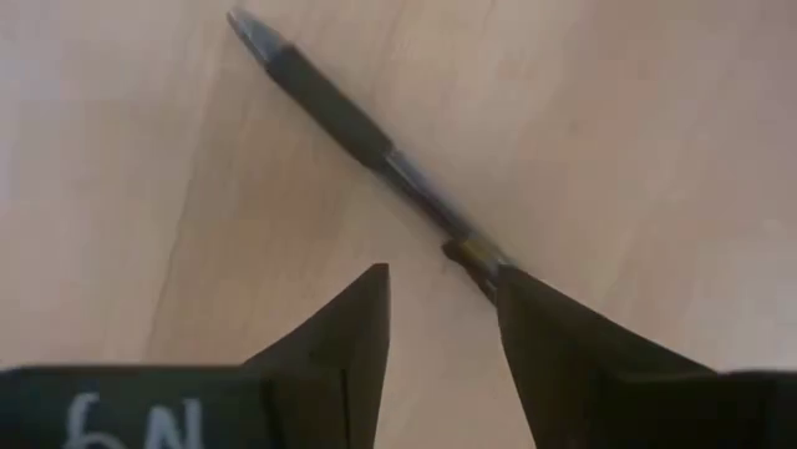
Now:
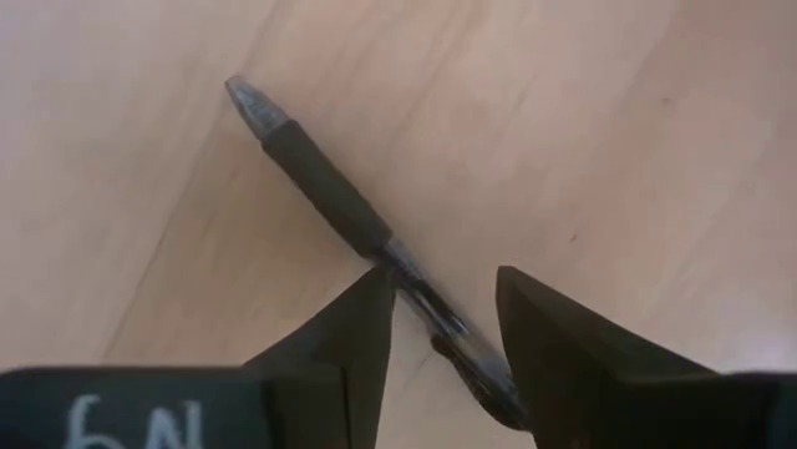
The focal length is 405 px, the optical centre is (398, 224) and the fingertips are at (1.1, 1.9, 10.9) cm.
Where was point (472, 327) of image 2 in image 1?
[479, 230]
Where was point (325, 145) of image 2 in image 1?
[323, 65]
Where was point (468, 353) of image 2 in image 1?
[477, 255]
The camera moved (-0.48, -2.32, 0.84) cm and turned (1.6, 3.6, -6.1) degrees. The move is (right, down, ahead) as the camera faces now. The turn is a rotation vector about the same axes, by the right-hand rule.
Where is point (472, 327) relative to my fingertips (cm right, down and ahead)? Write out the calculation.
In image 1: (479, 230)
Lens distortion: small
With the camera's turn undone = (479, 230) rotated by (-1.6, -3.6, 6.1) degrees = (451, 248)
Shift in y = 248 - 327 = -79 px
Pixels from centre = 248 - 224 = 24 px
Depth = (focal length * move down - pixels from centre * move ahead) / shift = (405 * (-2.32) - 24 * 0.84) / (-79) = (-939.6 - 20.16) / (-79) = -959.76 / (-79) = 12.1 cm
Right of the camera = (x - centre x) * depth / focal length = (472 - 398) * 12.1 / 405 = 2.2 cm
Down from the camera = (y - centre y) * depth / focal length = (327 - 224) * 12.1 / 405 = 3.1 cm
Offset = (right, down, depth) - fingertips = (2.2, 3.1, 12.1) - (1.1, 1.9, 10.9) = (1.1, 1.2, 1.2) cm
Between the fingers? maybe
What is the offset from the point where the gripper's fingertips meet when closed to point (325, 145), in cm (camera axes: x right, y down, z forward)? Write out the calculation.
In image 1: (323, 65)
Lens distortion: small
With the camera's turn undone = (323, 65) rotated by (-1.6, -3.6, 6.1) degrees = (314, 68)
Shift in y = 68 - 145 = -77 px
Pixels from centre = 68 - 224 = -156 px
Depth = (focal length * move down - pixels from centre * move ahead) / shift = (405 * (-2.32) - (-156) * 0.84) / (-77) = (-939.6 - (-131.04)) / (-77) = -808.56 / (-77) = 10.5 cm
Right of the camera = (x - centre x) * depth / focal length = (325 - 398) * 10.5 / 405 = -1.9 cm
Down from the camera = (y - centre y) * depth / focal length = (145 - 224) * 10.5 / 405 = -2.0 cm
Offset = (right, down, depth) - fingertips = (-1.9, -2.0, 10.5) - (1.1, 1.9, 10.9) = (-3.0, -3.9, -0.4) cm
Between the fingers? no
